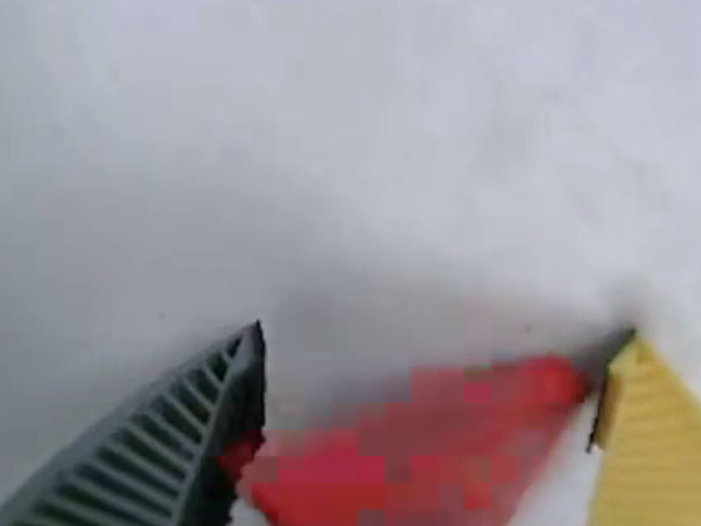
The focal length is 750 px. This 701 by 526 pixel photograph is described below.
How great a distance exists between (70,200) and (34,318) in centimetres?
2.2

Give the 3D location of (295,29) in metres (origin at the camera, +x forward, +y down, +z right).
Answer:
(0.101, -0.032, -0.007)

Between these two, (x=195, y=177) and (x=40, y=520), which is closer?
(x=40, y=520)

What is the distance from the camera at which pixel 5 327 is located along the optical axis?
123mm

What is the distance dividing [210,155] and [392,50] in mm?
30

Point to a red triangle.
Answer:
[405,485]

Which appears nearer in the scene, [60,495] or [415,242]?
[60,495]

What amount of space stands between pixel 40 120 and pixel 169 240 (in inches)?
1.03

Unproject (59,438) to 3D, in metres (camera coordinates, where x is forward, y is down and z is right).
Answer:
(0.131, 0.031, -0.051)

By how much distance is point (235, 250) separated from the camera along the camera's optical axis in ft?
0.375

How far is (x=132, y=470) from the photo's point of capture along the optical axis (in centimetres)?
9.2

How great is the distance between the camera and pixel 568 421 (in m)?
0.115

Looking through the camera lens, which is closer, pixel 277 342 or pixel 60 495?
pixel 60 495

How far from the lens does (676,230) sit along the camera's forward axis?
107mm

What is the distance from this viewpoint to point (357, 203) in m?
0.110

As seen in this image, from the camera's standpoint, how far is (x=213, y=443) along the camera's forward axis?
101 millimetres

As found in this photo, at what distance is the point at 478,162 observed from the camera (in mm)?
106

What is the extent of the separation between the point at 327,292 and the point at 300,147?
0.075 feet
